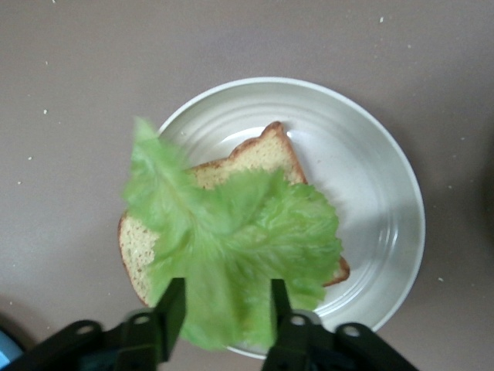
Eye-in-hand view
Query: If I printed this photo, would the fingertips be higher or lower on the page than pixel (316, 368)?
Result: Higher
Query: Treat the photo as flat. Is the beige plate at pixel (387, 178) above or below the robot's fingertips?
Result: Above
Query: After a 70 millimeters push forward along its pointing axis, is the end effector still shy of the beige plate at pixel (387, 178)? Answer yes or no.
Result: No
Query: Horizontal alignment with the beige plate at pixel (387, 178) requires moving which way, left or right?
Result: Right
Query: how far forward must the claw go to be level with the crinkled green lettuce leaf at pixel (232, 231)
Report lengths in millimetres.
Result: Around 30 millimeters
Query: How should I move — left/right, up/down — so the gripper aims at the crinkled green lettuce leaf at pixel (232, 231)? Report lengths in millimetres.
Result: 1 millimeter right / 28 millimeters up
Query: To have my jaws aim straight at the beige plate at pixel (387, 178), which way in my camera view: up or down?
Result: Up
